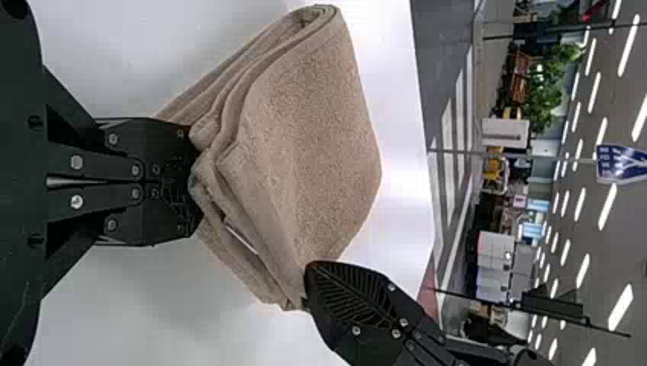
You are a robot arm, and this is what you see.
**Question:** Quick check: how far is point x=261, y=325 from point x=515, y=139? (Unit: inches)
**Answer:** Around 314.7 in

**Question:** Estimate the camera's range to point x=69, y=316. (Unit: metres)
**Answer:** Around 0.159 m

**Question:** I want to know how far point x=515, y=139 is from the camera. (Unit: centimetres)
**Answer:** Around 703.8 cm

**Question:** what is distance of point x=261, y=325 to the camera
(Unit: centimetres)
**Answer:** Around 28.9 cm

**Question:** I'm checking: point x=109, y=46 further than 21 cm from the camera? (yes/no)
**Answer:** No

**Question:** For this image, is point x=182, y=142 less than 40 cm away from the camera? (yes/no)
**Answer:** Yes

